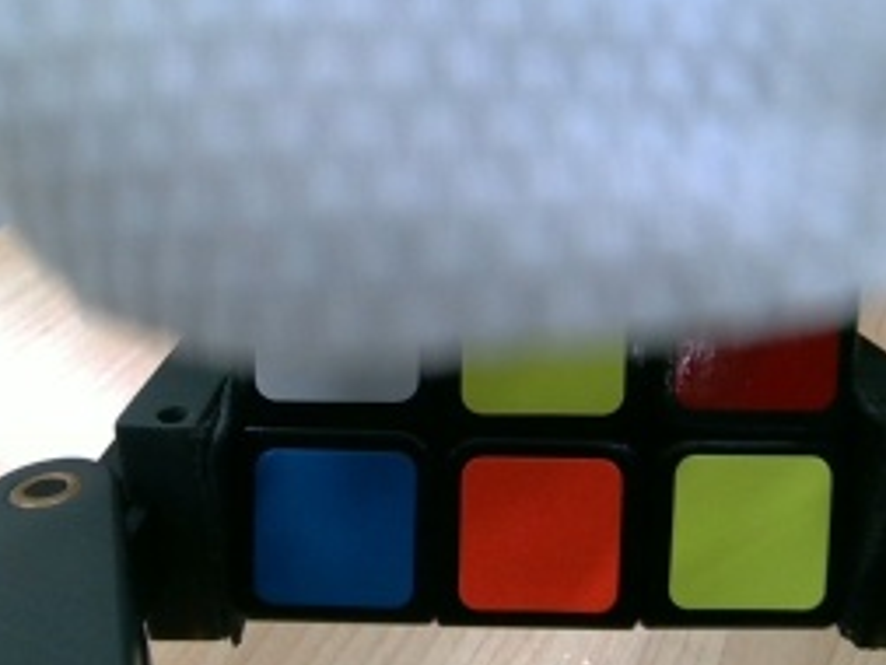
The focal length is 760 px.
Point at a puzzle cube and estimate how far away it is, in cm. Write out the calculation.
Pixel: (541, 505)
Opposite edges: (218, 477), (863, 477)
Span in pixels = 863 - 218 = 645 px
True span: about 6.6 cm
Distance from the camera = focal length * true span / span in pixels = 760 * 6.6 / 645 = 7.8 cm
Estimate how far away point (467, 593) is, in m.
0.079
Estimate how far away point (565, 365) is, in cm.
7.6
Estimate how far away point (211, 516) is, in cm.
7.5
